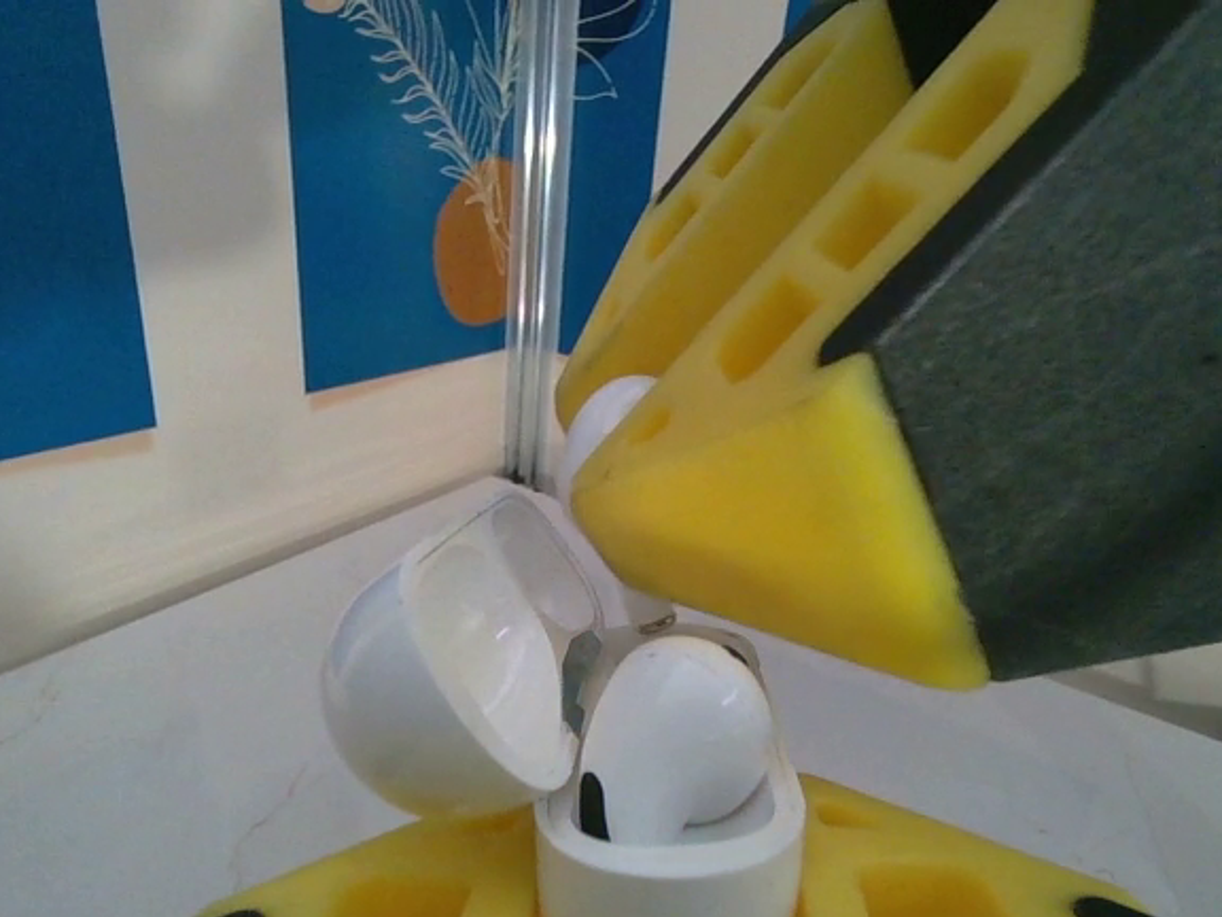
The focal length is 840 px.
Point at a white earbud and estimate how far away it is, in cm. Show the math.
Position in the image: (675, 752)
Opposite edges: (584, 739), (771, 739)
Apparent size = 771 - 584 = 187 px
True size ≈ 1.5 cm
Distance = focal length · true size / apparent size = 840 · 1.5 / 187 = 6.7 cm
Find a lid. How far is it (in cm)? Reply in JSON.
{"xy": [444, 690], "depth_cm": 5.5}
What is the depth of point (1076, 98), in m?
0.053
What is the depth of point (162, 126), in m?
0.539
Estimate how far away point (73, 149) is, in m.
0.502
